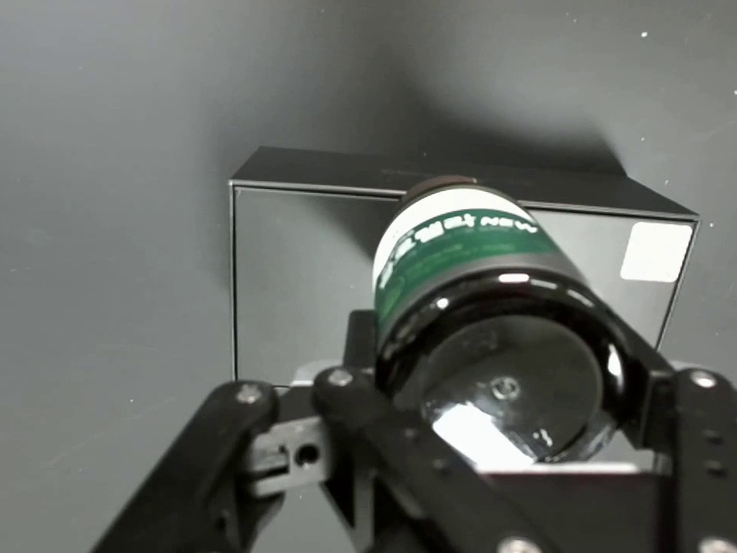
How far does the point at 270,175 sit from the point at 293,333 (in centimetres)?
7.1

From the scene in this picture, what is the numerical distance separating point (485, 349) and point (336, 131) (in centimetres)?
19.9

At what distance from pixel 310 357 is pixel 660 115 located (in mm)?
219

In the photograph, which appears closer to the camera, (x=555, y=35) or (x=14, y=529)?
(x=555, y=35)

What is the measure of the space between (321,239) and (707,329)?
0.842 ft

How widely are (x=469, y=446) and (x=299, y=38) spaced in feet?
0.731

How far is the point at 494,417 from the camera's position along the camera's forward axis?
0.432 feet

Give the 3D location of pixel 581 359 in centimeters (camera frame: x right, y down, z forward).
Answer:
(4.9, 1.9, 12.8)

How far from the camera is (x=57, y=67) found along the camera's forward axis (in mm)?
286

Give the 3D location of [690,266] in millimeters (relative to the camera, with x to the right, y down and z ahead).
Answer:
(189, -6, 327)

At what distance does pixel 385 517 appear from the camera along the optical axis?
102 mm

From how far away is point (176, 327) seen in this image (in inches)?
13.53

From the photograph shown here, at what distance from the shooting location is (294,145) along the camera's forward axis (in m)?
0.300

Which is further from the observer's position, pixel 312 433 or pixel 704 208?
pixel 704 208

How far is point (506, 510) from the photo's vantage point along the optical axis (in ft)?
0.246

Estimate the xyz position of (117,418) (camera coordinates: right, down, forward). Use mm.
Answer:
(-161, 91, 370)

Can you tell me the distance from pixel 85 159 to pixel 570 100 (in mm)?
255

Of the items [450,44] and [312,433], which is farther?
[450,44]

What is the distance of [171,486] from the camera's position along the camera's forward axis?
89 mm

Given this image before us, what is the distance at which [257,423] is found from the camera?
0.345ft

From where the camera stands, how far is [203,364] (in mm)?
354

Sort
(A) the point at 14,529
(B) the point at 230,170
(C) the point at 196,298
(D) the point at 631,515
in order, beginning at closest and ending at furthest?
1. (D) the point at 631,515
2. (B) the point at 230,170
3. (C) the point at 196,298
4. (A) the point at 14,529

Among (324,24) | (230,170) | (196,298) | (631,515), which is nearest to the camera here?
(631,515)
